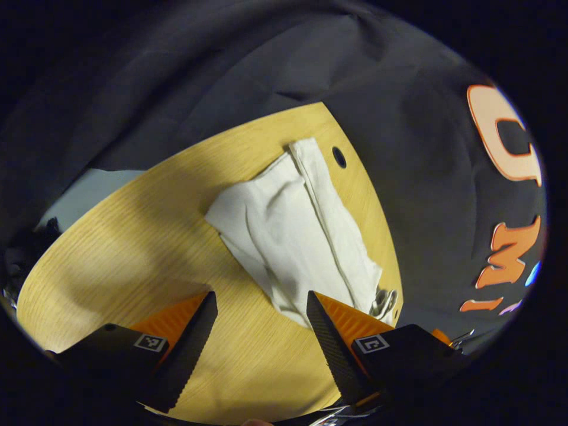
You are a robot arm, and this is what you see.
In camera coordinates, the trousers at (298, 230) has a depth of 9 in.
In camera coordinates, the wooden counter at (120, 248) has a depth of 4 in.
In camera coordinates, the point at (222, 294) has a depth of 6 in.
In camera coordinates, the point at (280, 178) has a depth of 8 in.
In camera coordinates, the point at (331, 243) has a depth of 11 in.
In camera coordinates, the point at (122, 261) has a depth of 4 in.
